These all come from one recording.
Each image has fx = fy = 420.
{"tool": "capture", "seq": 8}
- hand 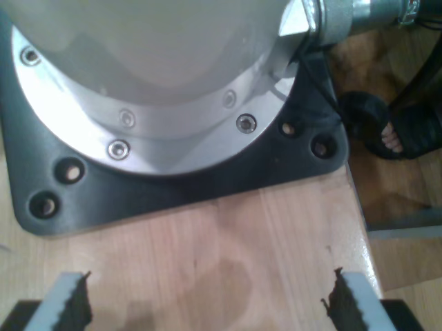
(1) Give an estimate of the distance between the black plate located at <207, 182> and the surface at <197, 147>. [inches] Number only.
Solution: 0.8
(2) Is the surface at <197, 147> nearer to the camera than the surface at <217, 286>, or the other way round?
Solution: surface at <197, 147>
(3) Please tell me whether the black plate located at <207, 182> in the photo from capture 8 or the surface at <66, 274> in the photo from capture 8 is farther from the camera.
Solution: black plate located at <207, 182> in the photo from capture 8
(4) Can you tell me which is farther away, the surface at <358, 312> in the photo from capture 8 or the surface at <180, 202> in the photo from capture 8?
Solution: surface at <180, 202> in the photo from capture 8
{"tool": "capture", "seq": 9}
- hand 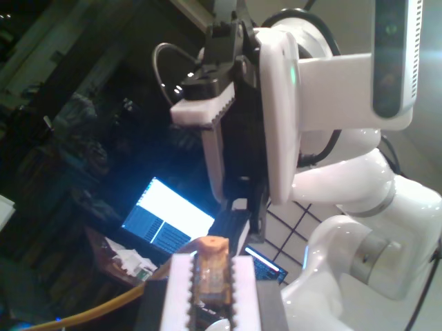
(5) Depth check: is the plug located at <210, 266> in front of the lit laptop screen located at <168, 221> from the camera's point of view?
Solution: yes
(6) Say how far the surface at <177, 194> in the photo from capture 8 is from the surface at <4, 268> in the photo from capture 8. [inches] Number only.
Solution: 3.2
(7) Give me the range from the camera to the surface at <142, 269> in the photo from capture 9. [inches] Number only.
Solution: 79.6
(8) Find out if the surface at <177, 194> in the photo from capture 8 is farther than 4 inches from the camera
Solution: yes
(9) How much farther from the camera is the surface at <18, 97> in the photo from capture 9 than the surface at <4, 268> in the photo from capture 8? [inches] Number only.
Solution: 98.8
